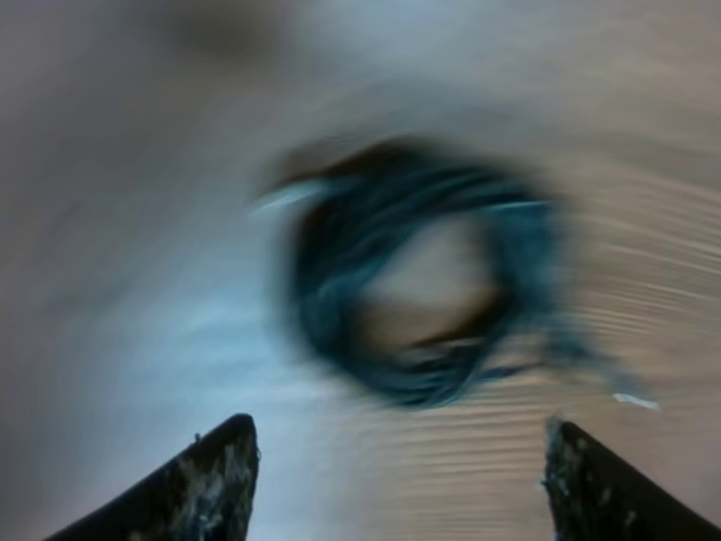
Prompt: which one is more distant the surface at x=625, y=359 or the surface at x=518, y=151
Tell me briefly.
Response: Farther: the surface at x=625, y=359

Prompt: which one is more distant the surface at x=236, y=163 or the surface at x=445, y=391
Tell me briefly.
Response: Farther: the surface at x=445, y=391

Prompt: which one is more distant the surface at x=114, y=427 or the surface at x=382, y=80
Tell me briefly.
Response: Farther: the surface at x=114, y=427

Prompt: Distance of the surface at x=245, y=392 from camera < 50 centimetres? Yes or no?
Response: Yes.

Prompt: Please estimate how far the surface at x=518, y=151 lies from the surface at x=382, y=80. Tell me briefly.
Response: That's roughly 5.6 centimetres.

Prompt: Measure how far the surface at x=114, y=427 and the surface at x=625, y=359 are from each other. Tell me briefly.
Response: 22.6 centimetres or so.

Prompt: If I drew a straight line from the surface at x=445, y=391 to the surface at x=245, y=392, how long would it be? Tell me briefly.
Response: Around 8.5 centimetres, point to point.

